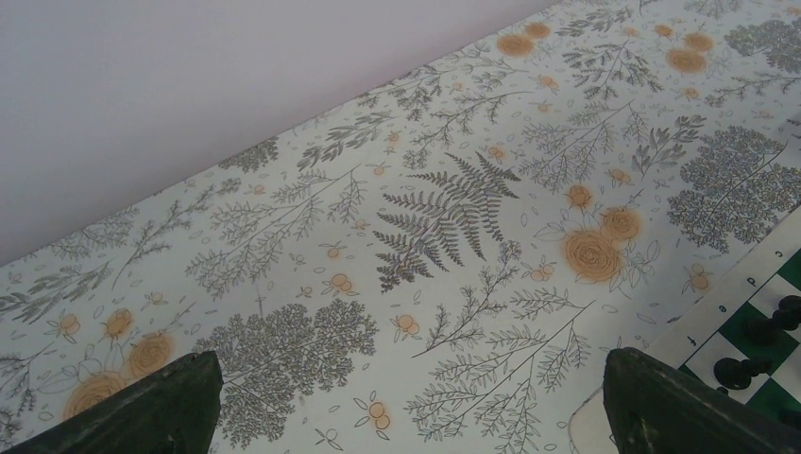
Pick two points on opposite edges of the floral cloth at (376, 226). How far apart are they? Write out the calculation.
Actual span ≈ 56.2 cm
Edges: (89, 226), (773, 226)
Span in pixels = 773 - 89 = 684 px
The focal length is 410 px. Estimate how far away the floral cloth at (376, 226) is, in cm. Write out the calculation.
Distance from the camera = focal length * actual span / span in pixels = 410 * 56.2 / 684 = 33.7 cm
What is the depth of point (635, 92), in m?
0.409
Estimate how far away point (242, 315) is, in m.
0.298
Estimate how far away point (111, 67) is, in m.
0.291
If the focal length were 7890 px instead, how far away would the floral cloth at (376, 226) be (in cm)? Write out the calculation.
Distance from the camera = focal length * actual span / span in pixels = 7890 * 56.2 / 684 = 648.3 cm
